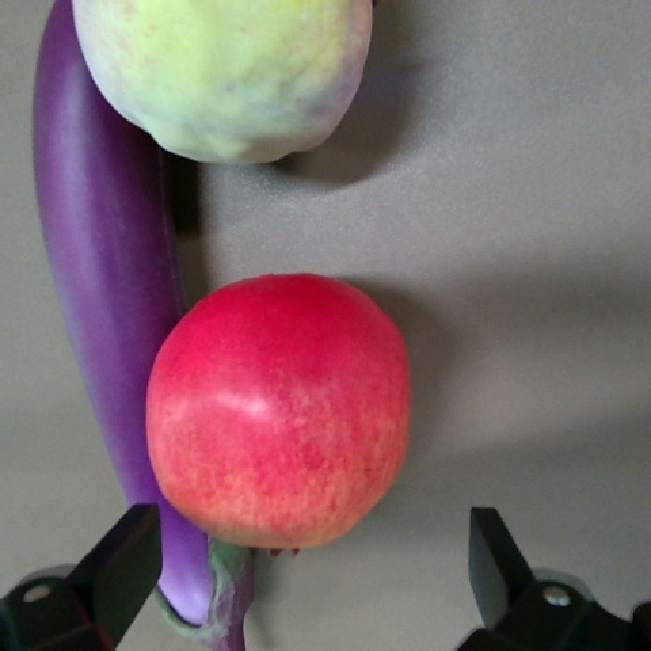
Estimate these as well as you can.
<question>Which is safer from a crop that removes the top part of the photo, the apple at pixel (x=280, y=392) or the eggplant at pixel (x=99, y=166)?</question>
<answer>The apple</answer>
<question>After rotating this photo by 360 degrees, is the apple at pixel (x=280, y=392) to the left or right of the eggplant at pixel (x=99, y=166)?</question>
<answer>Right</answer>
<question>If the eggplant at pixel (x=99, y=166) were spun around to face directly toward the apple at pixel (x=280, y=392), which side of the picture would it be facing, left or right?</question>
<answer>Right</answer>
